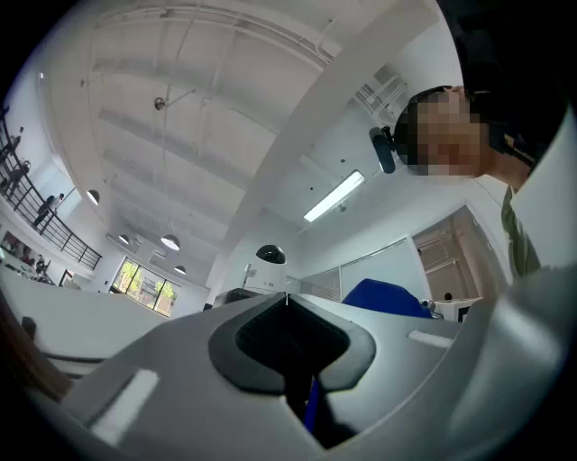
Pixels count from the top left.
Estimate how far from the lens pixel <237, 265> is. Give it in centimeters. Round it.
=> approximately 261cm
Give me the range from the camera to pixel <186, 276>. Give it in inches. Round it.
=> approximately 200in
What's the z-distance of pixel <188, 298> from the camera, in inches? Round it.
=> approximately 189in
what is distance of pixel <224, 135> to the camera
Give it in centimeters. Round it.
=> approximately 203cm
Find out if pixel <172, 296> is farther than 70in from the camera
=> yes
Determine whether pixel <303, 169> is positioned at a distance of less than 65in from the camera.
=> no
